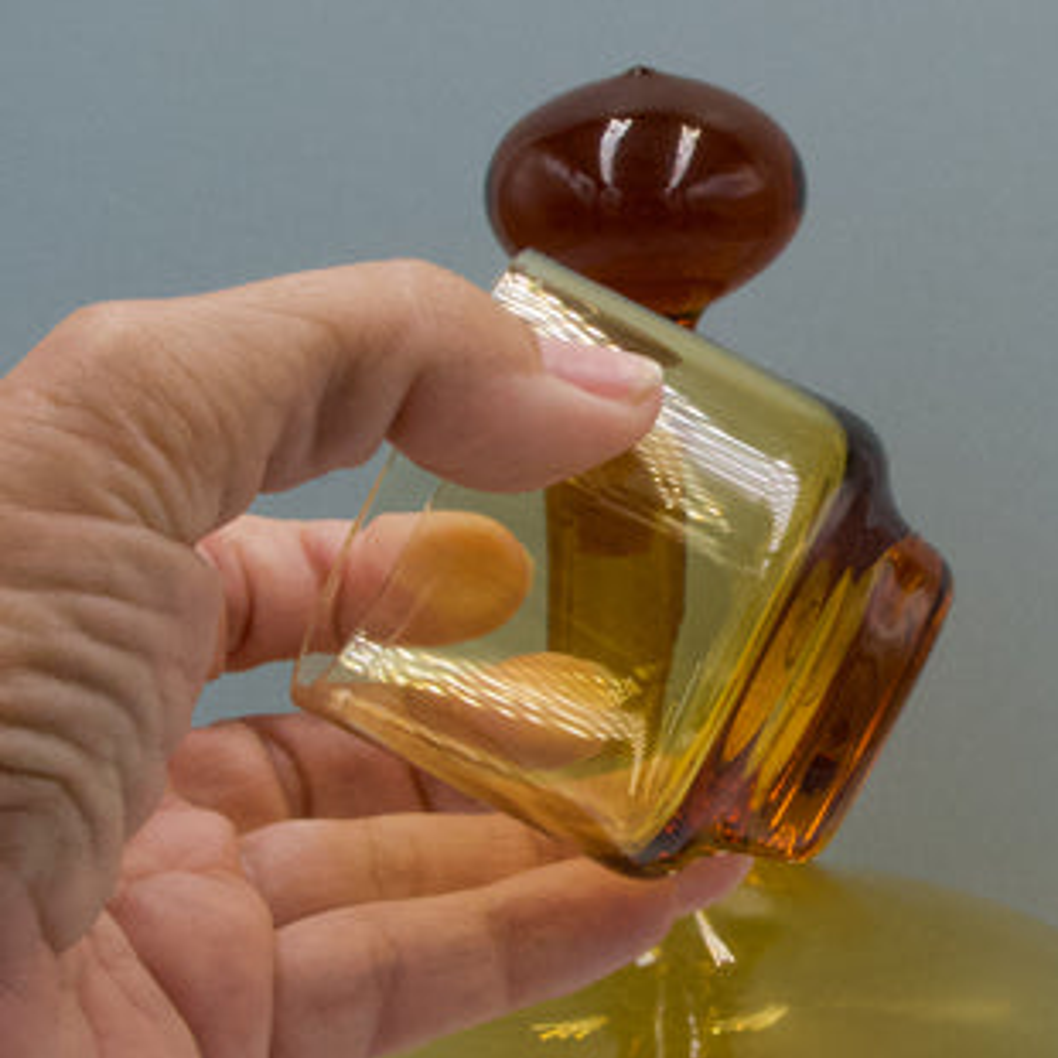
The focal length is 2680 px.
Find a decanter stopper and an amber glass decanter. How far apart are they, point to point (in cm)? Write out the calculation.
Decanter stopper: at (650, 189), depth ≈ 52.8 cm
Amber glass decanter: at (779, 1011), depth ≈ 54.4 cm
Offset across the image ≈ 16.7 cm
Depth offset = 54.4 − 52.8 = 1.6 cm
Straight-line distance = √(offset across the image² + depth offset²) = √(16.7² + 1.6²) = 16.8 cm
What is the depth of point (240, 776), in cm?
54.6
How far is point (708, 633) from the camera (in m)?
0.452
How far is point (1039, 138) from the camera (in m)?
0.658
